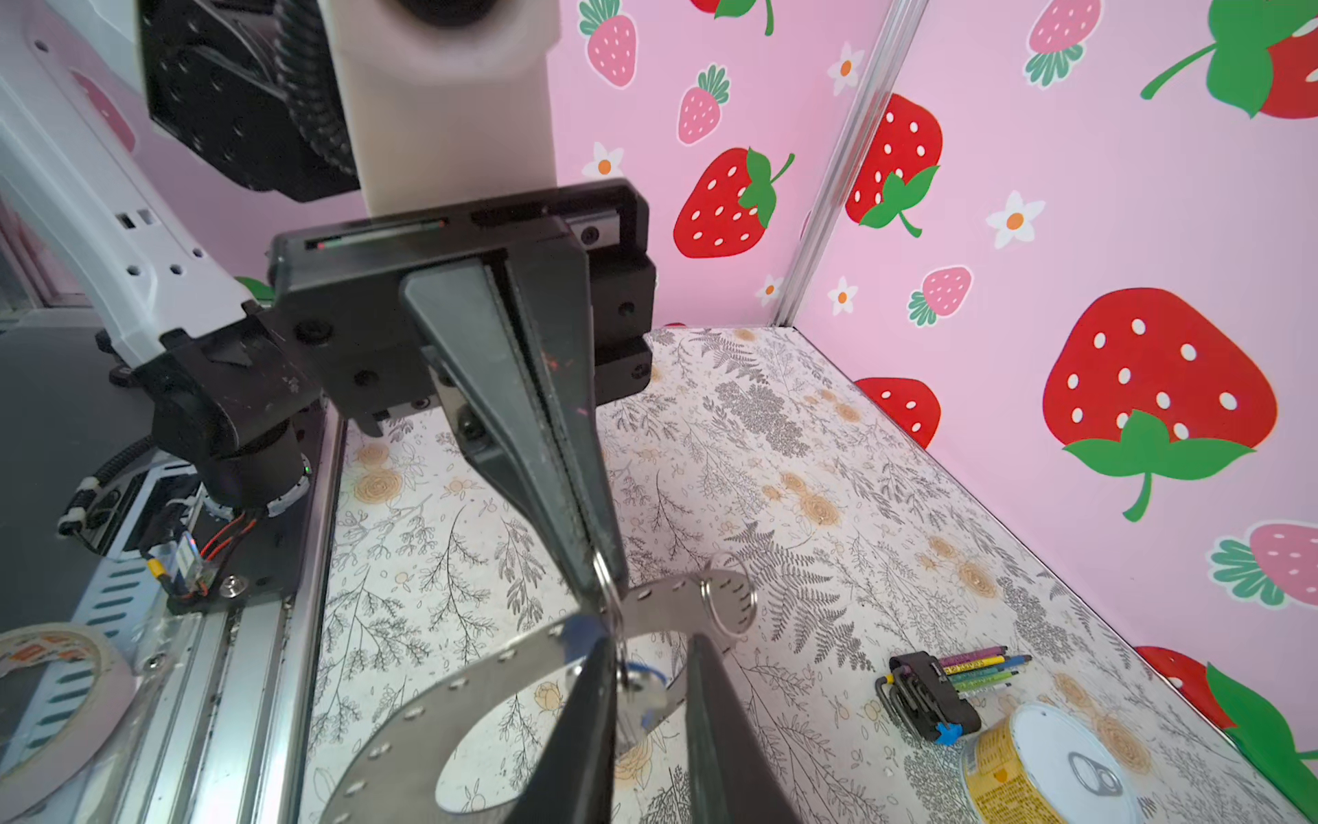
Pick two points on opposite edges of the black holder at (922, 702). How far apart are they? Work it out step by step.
Real size ≈ 5.3 cm
Opposite edges: (898, 721), (950, 682)
Size in pixels = sqrt((950 - 898)^2 + (721 - 682)^2) = 65 px
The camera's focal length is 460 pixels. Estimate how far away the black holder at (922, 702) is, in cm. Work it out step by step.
Distance from the camera = focal length * real size / size in pixels = 460 * 5.3 / 65 = 37.5 cm
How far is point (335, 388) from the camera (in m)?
0.13
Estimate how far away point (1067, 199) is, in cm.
52.5
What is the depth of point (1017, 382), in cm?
57.9
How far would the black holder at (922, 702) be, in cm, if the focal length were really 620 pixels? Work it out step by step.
Distance from the camera = focal length * real size / size in pixels = 620 * 5.3 / 65 = 50.6 cm
